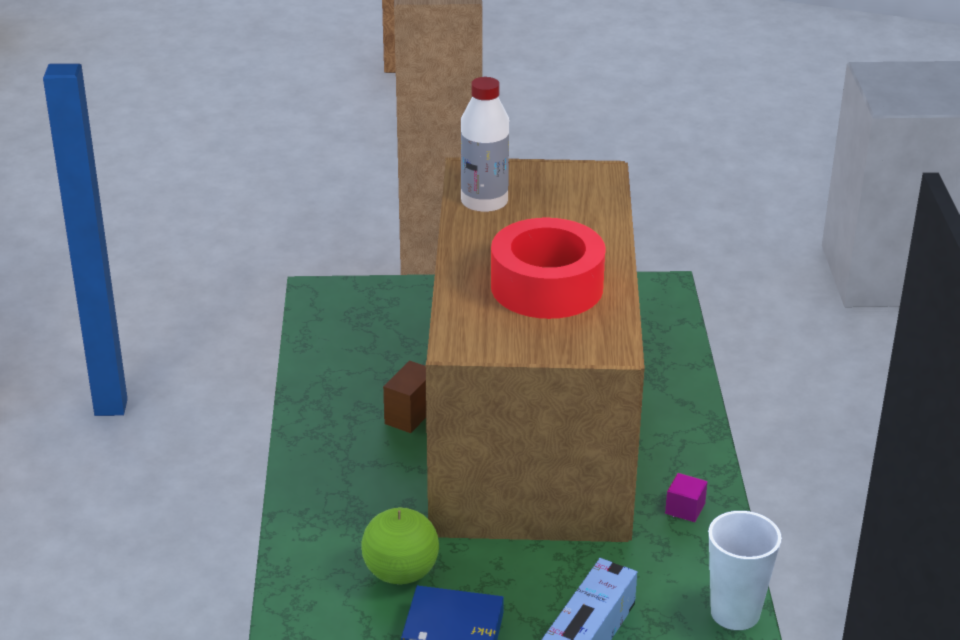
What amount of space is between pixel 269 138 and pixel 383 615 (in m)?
2.75

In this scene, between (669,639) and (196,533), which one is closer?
(669,639)

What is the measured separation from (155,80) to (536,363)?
310.4 cm

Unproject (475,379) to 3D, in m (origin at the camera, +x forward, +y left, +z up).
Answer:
(1.673, 0.004, -0.057)

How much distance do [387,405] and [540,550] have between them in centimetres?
26.5

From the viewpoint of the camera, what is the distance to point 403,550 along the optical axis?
1.69 meters

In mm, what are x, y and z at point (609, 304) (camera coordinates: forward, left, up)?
(1753, -131, 16)

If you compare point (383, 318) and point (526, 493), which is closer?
point (526, 493)

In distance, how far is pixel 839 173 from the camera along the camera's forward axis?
12.213 feet

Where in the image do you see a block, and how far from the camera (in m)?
(686,497), 1.796 m

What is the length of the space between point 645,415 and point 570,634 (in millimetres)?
407

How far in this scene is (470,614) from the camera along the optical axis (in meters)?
1.66

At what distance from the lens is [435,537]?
67.53 inches

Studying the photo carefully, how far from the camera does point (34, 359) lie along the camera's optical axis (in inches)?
139.03

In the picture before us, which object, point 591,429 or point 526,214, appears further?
point 526,214

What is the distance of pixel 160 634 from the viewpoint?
2.89 meters

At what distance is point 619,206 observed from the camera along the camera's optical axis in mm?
1911

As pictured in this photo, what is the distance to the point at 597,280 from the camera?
68.40 inches
